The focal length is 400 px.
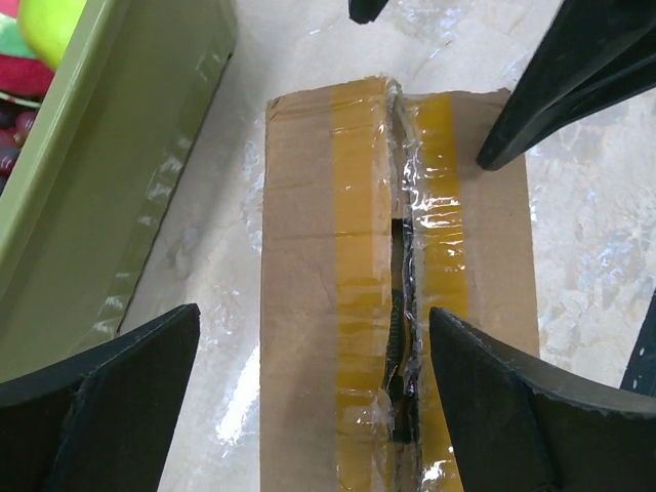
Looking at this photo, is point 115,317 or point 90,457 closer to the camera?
point 90,457

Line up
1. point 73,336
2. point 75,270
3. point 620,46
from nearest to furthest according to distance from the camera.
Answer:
point 620,46
point 75,270
point 73,336

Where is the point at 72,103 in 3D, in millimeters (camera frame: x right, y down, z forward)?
(-100, -56, 150)

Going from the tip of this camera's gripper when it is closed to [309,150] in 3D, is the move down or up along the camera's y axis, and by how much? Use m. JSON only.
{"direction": "up", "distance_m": 0.067}

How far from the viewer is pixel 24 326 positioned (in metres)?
0.18

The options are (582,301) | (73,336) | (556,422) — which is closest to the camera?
(556,422)

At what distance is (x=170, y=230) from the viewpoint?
31.3cm

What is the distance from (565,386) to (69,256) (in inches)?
8.22

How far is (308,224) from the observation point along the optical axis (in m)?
0.17

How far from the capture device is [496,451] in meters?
0.09

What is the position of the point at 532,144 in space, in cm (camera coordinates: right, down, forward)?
(7.2, -3.8, 14.5)

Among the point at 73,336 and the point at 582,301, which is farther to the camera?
the point at 582,301

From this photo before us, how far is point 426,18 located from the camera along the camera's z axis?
32.5cm

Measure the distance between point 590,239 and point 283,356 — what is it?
0.870 ft

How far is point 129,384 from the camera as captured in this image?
96 mm

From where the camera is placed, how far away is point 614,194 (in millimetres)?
308

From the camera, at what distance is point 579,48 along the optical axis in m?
0.09

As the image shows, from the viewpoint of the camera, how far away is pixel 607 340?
29.8cm

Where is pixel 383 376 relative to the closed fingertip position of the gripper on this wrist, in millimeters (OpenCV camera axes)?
(28, 26, 10)

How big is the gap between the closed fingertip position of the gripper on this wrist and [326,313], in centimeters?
1.7

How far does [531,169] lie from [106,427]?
321 millimetres

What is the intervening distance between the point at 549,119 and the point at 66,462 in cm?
15.9

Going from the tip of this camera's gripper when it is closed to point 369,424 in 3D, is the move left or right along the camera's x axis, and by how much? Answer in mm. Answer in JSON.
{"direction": "right", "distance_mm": 22}

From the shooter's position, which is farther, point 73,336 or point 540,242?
point 540,242

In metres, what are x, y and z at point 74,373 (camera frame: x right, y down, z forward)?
(-0.054, 0.026, 0.082)

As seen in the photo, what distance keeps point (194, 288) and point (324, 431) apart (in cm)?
18.6

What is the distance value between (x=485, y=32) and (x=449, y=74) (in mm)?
47
